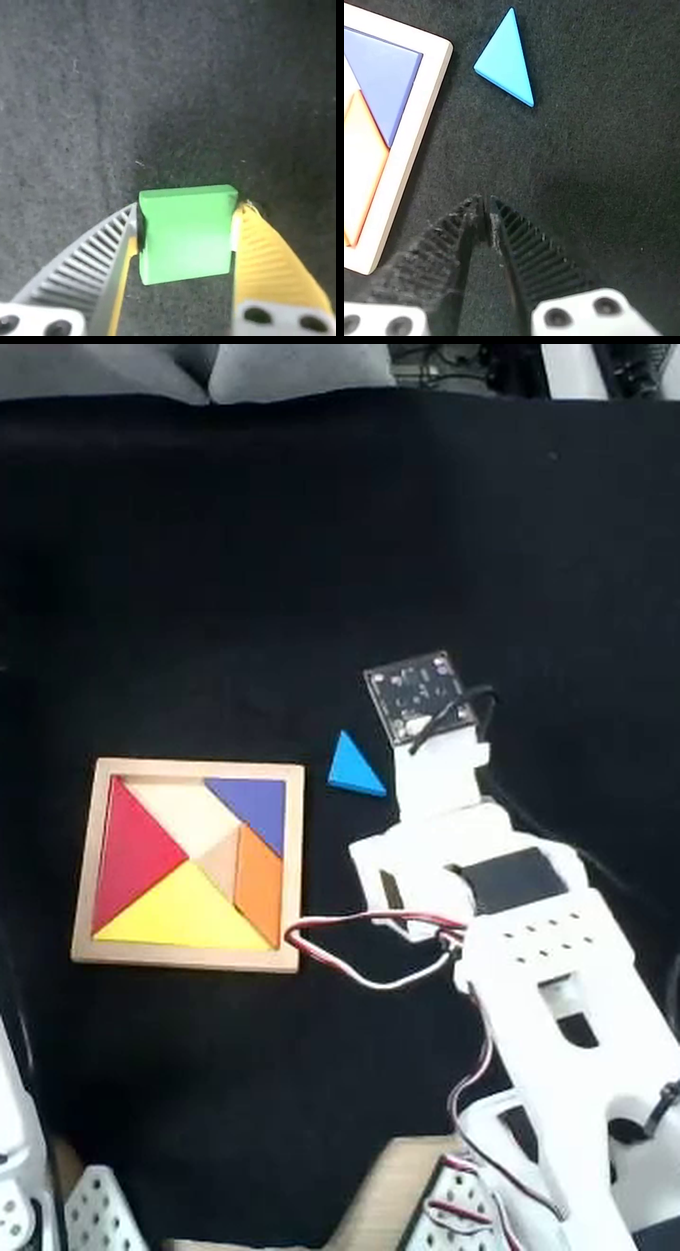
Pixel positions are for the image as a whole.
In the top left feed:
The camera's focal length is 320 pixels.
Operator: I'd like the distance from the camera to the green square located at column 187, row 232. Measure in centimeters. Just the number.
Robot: 12.2
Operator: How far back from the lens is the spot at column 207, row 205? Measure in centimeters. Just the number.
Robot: 12.1
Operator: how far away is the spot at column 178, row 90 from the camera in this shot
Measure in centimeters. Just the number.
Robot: 12.8
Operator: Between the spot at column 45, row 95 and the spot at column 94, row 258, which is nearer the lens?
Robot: spot at column 94, row 258
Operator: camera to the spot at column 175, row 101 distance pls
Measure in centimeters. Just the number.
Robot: 12.9
